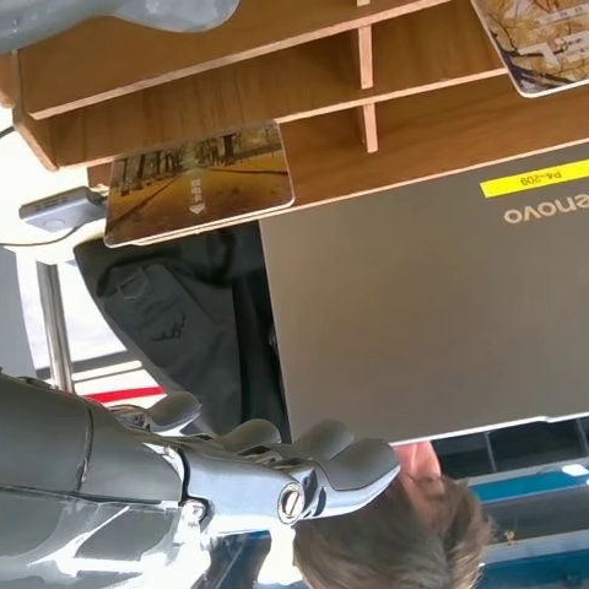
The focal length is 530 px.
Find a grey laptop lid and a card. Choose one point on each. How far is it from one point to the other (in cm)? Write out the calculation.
Grey laptop lid: at (469, 318), depth ~ 29.7 cm
Card: at (190, 187), depth ~ 15.3 cm
Difference in the image plane ~ 14.4 cm
Depth difference = 29.7 - 15.3 = 14.4 cm
Total distance = sqrt(difference in the image plane**2 + depth difference**2) = sqrt(14.4**2 + 14.4**2) = 20.4 cm
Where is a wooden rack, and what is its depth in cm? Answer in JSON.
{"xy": [378, 80], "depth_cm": 15.7}
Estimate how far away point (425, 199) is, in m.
0.338
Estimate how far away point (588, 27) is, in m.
0.123
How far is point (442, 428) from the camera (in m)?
0.272
